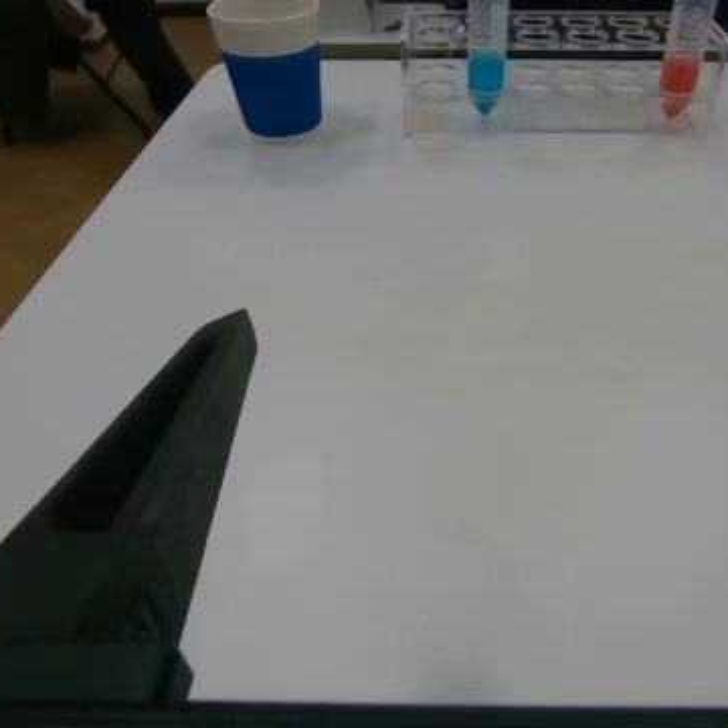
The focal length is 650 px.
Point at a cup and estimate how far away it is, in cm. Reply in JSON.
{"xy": [265, 29], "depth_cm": 43.0}
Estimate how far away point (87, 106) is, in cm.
232.0
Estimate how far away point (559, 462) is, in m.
0.278
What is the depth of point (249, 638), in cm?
22.4
